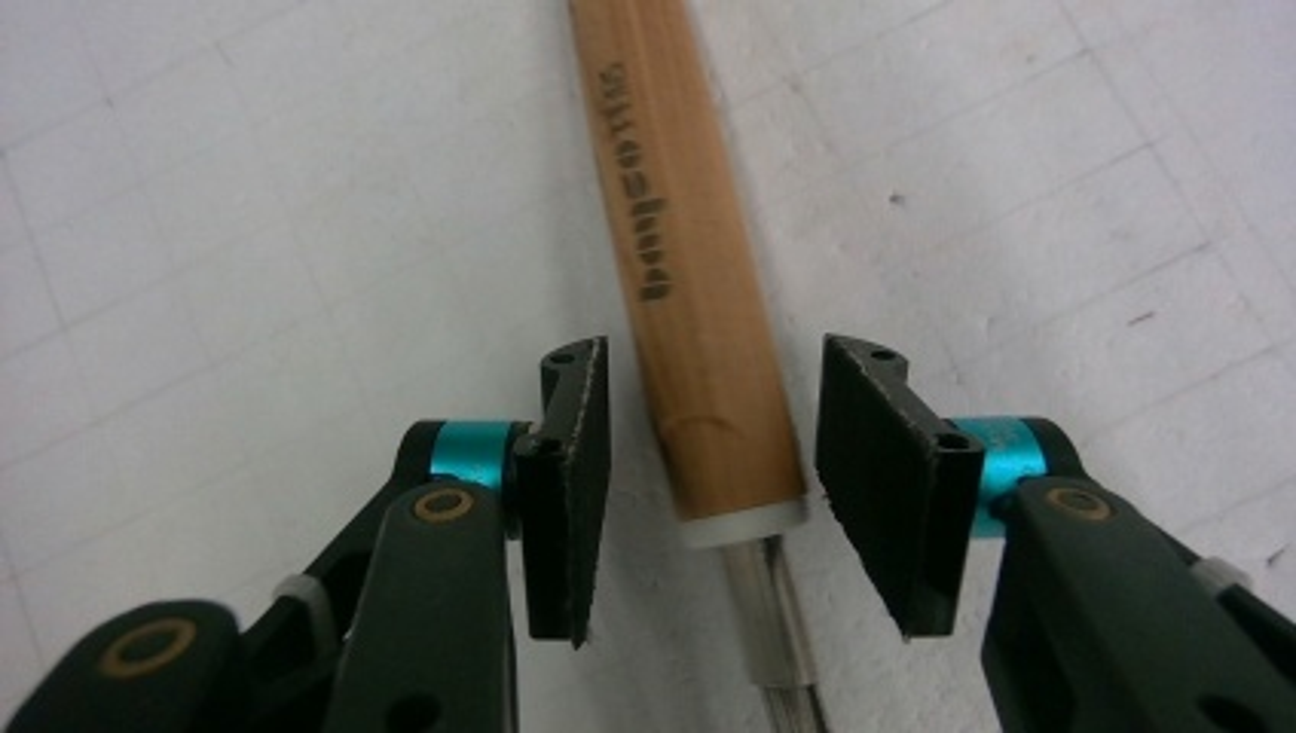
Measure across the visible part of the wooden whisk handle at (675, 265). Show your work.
Physical size ≈ 2.1 cm
Edges: (622, 278), (750, 248)
Size in the image = √((750 - 622)² + (278 - 248)²) = 131 px
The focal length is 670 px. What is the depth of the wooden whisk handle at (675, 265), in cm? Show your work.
Distance from the camera = focal length × physical size / size in the image = 670 × 2.1 / 131 = 10.7 cm
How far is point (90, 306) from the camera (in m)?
0.125
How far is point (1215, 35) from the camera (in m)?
0.114
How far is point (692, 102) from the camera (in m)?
0.108
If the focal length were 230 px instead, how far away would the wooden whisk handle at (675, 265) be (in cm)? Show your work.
Distance from the camera = focal length × physical size / size in the image = 230 × 2.1 / 131 = 3.7 cm
